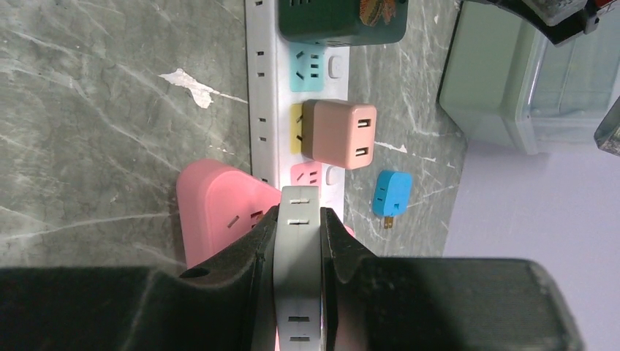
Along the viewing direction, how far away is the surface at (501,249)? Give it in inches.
23.2 inches
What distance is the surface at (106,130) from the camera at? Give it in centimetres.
15.9 centimetres
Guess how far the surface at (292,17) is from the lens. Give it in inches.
7.1 inches
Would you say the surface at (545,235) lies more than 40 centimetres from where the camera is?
yep
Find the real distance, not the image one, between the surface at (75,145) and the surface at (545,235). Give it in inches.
26.0 inches
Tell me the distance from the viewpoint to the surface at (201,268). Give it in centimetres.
7.9 centimetres
